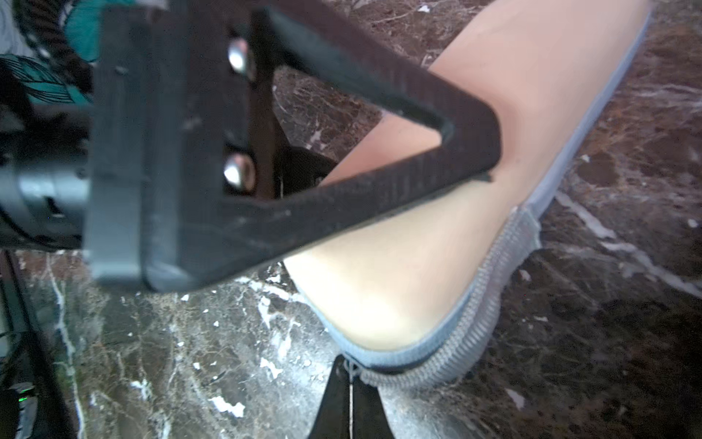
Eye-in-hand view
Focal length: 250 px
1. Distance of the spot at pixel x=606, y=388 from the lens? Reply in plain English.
0.107 meters from the camera.
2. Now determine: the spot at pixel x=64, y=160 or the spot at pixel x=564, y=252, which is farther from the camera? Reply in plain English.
Probably the spot at pixel x=564, y=252.
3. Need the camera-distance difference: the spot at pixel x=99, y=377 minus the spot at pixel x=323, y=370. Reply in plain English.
Close to 0.083 meters.
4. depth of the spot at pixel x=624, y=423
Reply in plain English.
About 0.102 meters from the camera.
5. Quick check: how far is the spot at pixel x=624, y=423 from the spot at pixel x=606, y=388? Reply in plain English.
Estimated: 0.012 meters.
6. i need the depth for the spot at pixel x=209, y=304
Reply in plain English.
It's roughly 0.205 meters from the lens.
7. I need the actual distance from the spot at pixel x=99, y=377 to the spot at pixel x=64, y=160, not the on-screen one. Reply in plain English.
They're about 0.269 meters apart.
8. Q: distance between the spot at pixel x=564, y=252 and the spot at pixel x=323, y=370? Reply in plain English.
Somewhere around 0.148 meters.
